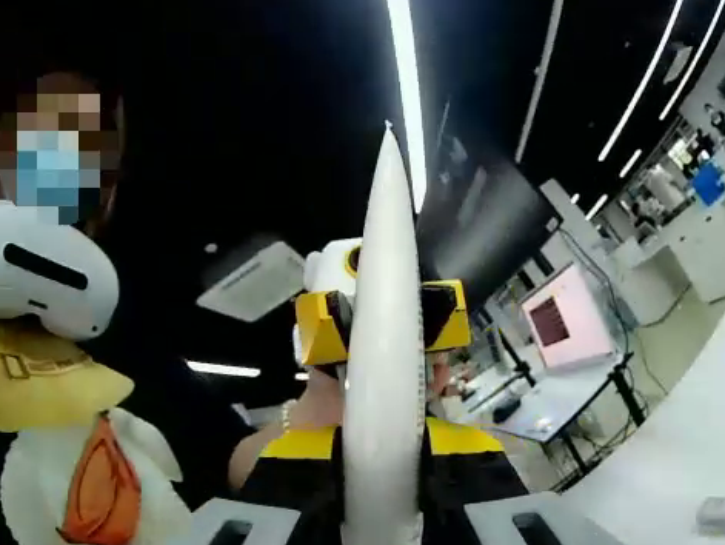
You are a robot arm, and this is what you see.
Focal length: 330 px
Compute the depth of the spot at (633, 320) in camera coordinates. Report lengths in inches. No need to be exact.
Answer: Depth: 113in.
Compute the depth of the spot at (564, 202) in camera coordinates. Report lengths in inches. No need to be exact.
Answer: Depth: 165in.
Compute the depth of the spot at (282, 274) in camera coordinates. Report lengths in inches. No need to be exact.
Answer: Depth: 114in.
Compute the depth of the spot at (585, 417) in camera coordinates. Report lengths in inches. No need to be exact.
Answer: Depth: 63in.
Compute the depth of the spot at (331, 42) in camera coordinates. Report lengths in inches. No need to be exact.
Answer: Depth: 62in.
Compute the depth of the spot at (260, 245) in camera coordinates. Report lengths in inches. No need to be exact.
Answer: Depth: 108in.
